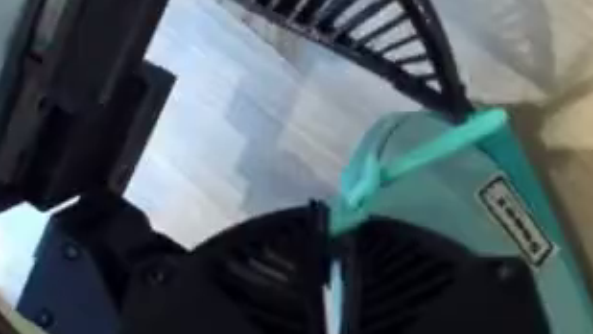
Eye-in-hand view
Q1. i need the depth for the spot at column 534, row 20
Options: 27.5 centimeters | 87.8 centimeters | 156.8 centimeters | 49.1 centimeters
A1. 27.5 centimeters

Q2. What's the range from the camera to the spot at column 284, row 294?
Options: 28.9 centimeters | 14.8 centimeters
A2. 14.8 centimeters

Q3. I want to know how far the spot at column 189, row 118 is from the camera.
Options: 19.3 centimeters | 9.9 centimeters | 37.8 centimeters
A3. 37.8 centimeters

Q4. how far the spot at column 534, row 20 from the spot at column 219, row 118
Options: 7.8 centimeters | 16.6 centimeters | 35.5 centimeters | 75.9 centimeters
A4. 16.6 centimeters

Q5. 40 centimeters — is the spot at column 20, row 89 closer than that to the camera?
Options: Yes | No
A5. Yes

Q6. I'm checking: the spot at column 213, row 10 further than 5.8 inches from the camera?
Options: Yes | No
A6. Yes

